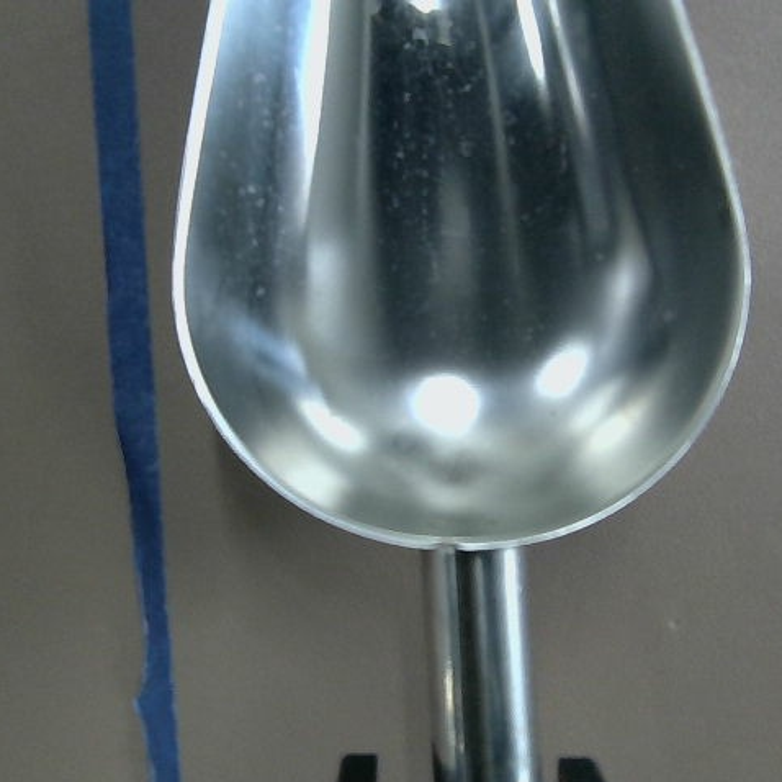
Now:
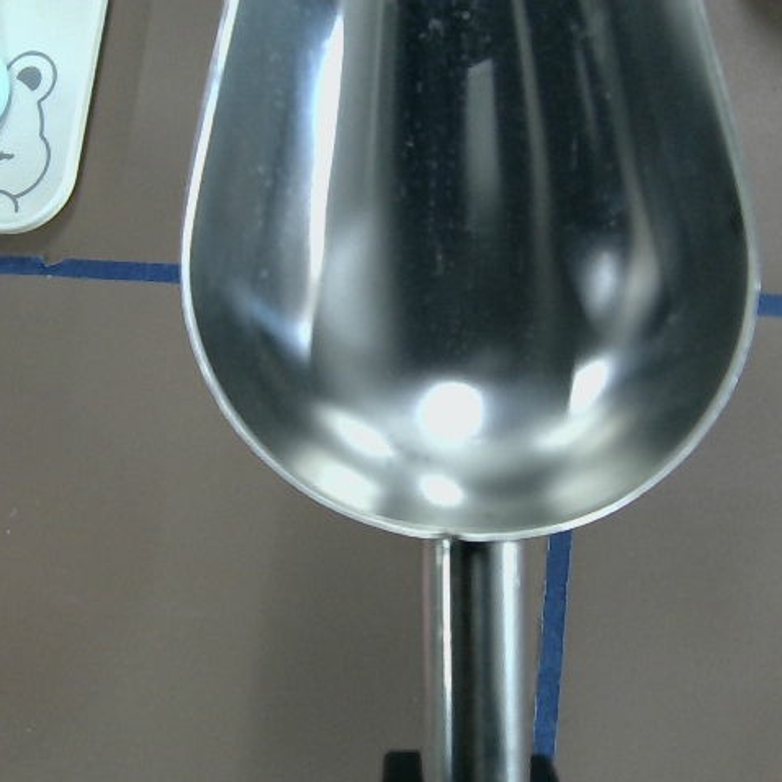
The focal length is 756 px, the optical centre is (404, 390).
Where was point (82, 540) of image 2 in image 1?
out of view
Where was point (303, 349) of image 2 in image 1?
moved
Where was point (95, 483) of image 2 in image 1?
out of view
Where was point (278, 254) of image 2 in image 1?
moved
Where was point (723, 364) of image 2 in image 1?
moved
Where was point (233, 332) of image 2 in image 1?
moved
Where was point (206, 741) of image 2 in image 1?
out of view
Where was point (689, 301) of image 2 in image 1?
moved
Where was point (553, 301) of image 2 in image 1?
moved
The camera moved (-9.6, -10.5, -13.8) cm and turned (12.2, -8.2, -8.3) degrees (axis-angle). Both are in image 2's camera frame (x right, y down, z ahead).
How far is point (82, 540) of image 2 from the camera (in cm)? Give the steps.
Same point in image 1: out of view, so can't triangulate
Estimated depth ≈ 35.8 cm
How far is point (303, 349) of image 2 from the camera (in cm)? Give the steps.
Same point in image 1: it moved, so can't triangulate
Estimated depth ≈ 15.8 cm
